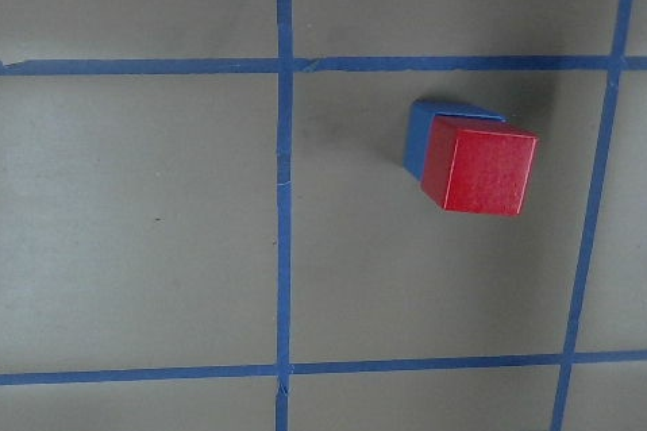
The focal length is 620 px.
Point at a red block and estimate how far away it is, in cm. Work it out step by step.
Pixel: (478, 160)
Endpoints: (427, 157), (528, 176)
Span in the image = sqrt((528 - 427)^2 + (176 - 157)^2) = 103 px
True span: about 6.2 cm
Distance = focal length * true span / span in the image = 620 * 6.2 / 103 = 37.3 cm
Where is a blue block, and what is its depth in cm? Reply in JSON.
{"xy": [424, 110], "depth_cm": 42.1}
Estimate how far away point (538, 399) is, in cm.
53.5
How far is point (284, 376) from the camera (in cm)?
51.0
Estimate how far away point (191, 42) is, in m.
0.42
